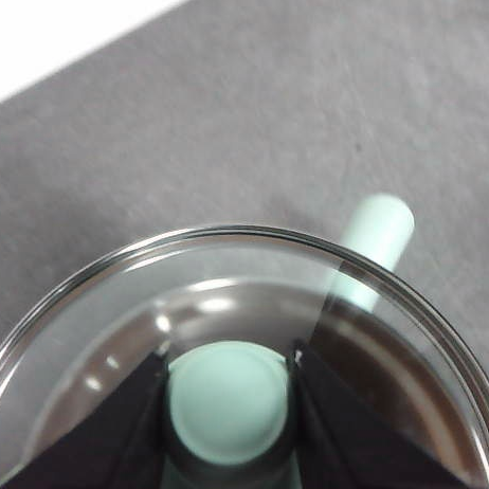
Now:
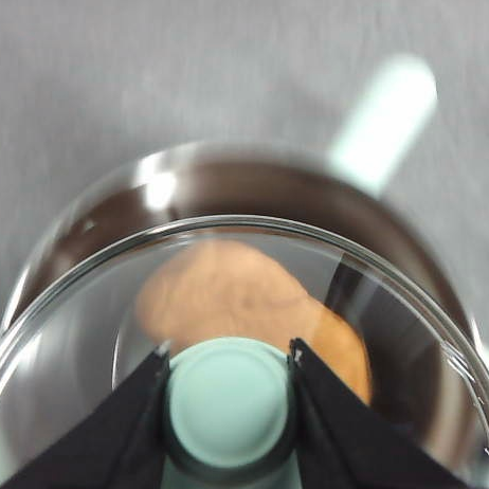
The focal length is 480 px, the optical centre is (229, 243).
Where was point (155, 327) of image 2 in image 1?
hidden
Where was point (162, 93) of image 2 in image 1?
[165, 208]
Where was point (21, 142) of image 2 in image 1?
[29, 252]
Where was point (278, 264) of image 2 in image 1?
hidden
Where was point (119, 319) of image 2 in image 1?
hidden
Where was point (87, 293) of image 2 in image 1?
hidden
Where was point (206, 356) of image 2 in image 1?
moved
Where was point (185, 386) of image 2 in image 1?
moved
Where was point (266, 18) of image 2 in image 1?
[259, 143]
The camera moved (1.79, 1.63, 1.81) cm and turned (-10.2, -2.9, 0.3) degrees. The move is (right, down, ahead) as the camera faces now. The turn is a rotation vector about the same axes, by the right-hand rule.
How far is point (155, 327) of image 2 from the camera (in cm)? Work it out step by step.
Match in image 1: hidden, so can't triangulate
Depth ≈ 16.7 cm
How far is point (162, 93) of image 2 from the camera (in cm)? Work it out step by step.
Match in image 1: (165, 208)
Lens distortion: small
With the camera's turn undone = (165, 208) rotated by (10.2, 2.9, -0.3) degrees = (188, 121)
Disparity in y = 121 - 93 = 28 px
Pixels from centre = 121 - 243 = -122 px
Depth = (focal length * move down - pixels from centre * move ahead) / disparity = (480 * 1.63 - (-122) * 1.81) / 28 = (782.4 - (-220.82)) / 28 = 1003.22 / 28 = 35.8 cm
